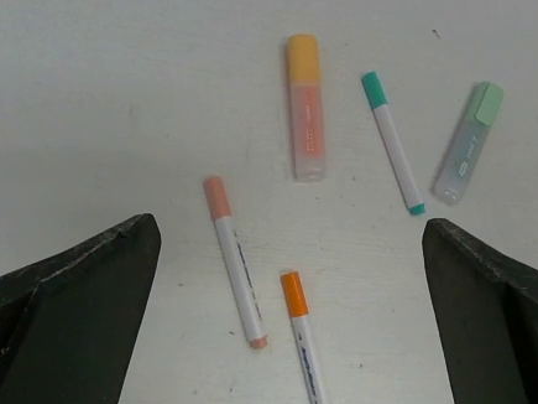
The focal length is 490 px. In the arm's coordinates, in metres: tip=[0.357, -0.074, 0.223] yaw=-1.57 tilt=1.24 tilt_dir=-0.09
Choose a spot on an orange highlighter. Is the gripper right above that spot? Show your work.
Orange highlighter: pixel (303, 45)
Spot straight below the gripper: (222, 294)
Error right in the picture: about 0.048 m
Error up in the picture: about 0.192 m
Picture right, in the arm's axes = (cos(yaw), sin(yaw)) = (cos(-1.57), sin(-1.57)) = (0.001, -1.000)
Picture up, in the arm's axes = (-sin(yaw), cos(yaw)) = (1.000, 0.001)
Move = error right * picture right + error up * picture up = 0.048 * (0.001, -1.000) + 0.192 * (1.000, 0.001) = (0.192, -0.048) m
Goal = tip + move = (0.357, -0.074) + (0.192, -0.048) = (0.549, -0.122) m
Distance to move = sqrt(0.192^2 + (-0.048)^2) = 0.198 m
Lined up (within 0.02 m)? 0.198 >= 0.02, so no
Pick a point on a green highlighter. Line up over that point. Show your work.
Green highlighter: pixel (486, 94)
Spot straight below the gripper: (222, 294)
Error right in the picture: about 0.210 m
Error up in the picture: about 0.170 m
Picture right, in the arm's axes = (cos(yaw), sin(yaw)) = (cos(-1.57), sin(-1.57)) = (0.001, -1.000)
Picture up, in the arm's axes = (-sin(yaw), cos(yaw)) = (1.000, 0.001)
Move = error right * picture right + error up * picture up = 0.210 * (0.001, -1.000) + 0.170 * (1.000, 0.001) = (0.170, -0.210) m
Goal = tip + move = (0.357, -0.074) + (0.170, -0.210) = (0.527, -0.284) m
Distance to move = sqrt(0.170^2 + (-0.210)^2) = 0.270 m
Lined up before the move (within 0.02 m)? 0.270 >= 0.02, so no
